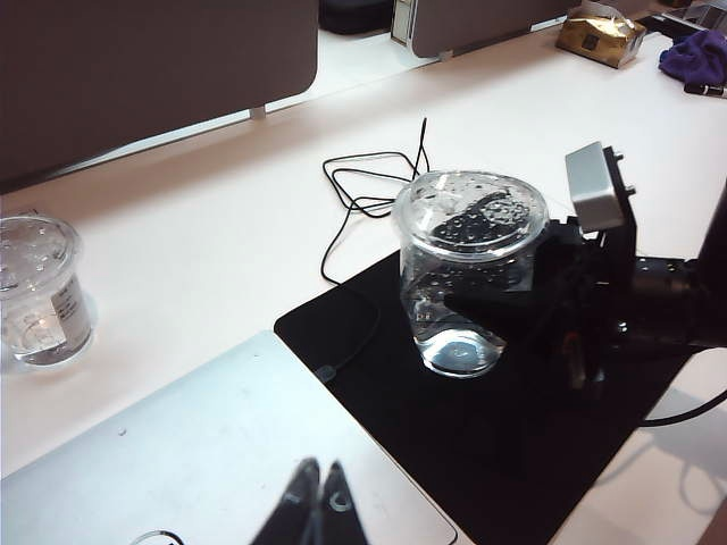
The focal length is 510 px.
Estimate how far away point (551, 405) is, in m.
0.446
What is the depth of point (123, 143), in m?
0.639
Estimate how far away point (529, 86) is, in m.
0.908
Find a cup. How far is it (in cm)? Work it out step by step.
Position in the image: (47, 324)
Edges: (41, 216), (48, 364)
Span in pixels = √((48 − 41)² + (364 − 216)²) = 148 px
Real span ≈ 12.3 cm
Depth = focal length × real span ÷ span in pixels = 510 × 12.3 ÷ 148 = 42.4 cm
